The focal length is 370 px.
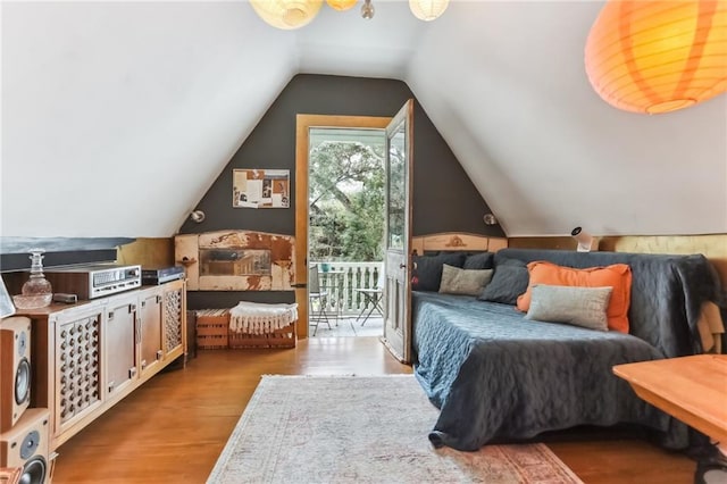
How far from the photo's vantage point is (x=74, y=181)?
2.07 meters

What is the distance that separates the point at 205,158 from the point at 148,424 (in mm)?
2217

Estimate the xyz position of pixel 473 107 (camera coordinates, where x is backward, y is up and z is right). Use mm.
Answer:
(-3312, 1213, 987)

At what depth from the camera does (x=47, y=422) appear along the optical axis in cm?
155

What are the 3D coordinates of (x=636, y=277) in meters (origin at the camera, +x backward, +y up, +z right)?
(-2.42, -0.24, 1.80)

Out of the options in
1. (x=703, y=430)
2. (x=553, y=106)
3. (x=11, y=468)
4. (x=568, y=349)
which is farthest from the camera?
(x=553, y=106)

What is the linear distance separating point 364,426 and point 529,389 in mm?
962

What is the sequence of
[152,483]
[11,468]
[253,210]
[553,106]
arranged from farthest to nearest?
[253,210], [553,106], [152,483], [11,468]

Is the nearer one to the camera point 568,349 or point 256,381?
point 568,349

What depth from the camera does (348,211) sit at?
6516 mm

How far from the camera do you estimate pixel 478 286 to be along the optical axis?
3666 millimetres

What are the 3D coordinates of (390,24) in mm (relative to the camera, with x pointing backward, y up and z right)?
(-3102, 1835, 225)

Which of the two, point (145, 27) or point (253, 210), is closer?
point (145, 27)

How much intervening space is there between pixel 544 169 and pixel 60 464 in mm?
3719

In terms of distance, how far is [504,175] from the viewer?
12.0ft

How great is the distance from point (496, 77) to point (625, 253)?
5.19ft

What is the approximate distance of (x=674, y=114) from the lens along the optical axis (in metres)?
1.82

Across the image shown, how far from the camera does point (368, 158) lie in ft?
22.0

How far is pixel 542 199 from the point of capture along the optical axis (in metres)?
3.40

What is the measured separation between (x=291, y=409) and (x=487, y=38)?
2.85 m

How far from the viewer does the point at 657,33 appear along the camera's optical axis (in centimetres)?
100

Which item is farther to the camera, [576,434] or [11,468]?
[576,434]

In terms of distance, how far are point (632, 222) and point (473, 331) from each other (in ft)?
4.93
